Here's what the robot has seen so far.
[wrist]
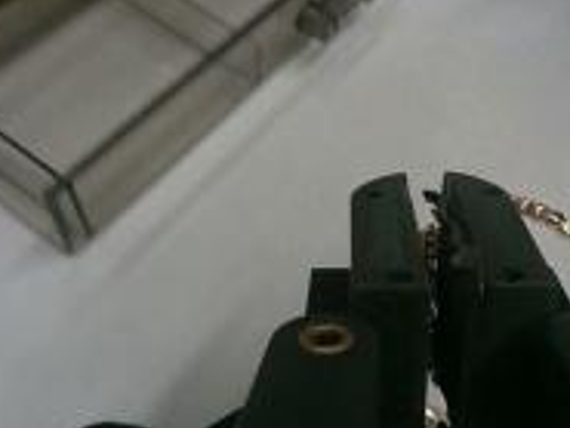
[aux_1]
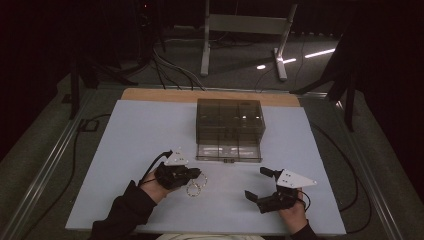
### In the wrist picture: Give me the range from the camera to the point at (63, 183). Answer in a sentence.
That's 16.2 centimeters.

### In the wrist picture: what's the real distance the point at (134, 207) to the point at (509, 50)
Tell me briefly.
Straight line: 14.0 centimeters.

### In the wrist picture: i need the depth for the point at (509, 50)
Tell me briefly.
About 23.2 centimeters.

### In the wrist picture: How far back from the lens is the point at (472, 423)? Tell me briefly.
Looks like 7.9 centimeters.

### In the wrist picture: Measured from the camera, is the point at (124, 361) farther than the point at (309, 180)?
No

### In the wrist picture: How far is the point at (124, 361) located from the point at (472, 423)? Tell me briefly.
Estimated: 11.2 centimeters.

